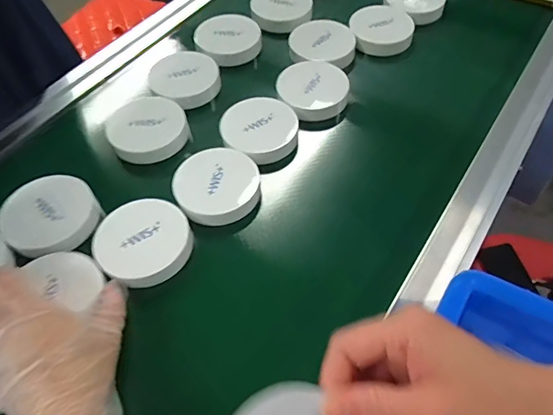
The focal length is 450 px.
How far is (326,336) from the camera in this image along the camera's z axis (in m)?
0.392

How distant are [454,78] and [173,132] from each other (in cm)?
31.1

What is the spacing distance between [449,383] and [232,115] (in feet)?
1.096

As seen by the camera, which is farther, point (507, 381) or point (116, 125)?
point (116, 125)

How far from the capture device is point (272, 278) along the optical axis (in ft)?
1.325

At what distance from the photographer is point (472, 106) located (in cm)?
46.3

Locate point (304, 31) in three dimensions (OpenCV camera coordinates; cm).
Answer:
(3.4, -21.0, 53.5)

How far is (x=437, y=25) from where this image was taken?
54.7 centimetres

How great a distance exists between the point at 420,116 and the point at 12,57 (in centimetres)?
42.4

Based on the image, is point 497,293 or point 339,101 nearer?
point 497,293

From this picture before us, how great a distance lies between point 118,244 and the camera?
38.4 centimetres

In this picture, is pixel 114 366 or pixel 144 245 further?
pixel 144 245

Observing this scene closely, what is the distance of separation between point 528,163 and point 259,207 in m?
0.495

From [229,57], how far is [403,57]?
209mm

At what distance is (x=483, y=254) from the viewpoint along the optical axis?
0.910m

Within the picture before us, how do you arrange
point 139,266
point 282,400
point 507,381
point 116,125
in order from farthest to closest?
point 116,125
point 139,266
point 282,400
point 507,381

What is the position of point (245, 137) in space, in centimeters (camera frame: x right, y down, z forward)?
(-3.0, -6.9, 44.9)

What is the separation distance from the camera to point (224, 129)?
45.3 centimetres

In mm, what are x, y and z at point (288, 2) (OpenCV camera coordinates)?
(16, -261, 572)

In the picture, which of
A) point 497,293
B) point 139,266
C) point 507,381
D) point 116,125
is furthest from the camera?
point 116,125

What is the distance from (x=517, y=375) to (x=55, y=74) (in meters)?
0.563

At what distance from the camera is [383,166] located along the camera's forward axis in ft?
1.407

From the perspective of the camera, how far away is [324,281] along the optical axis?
40.5 cm
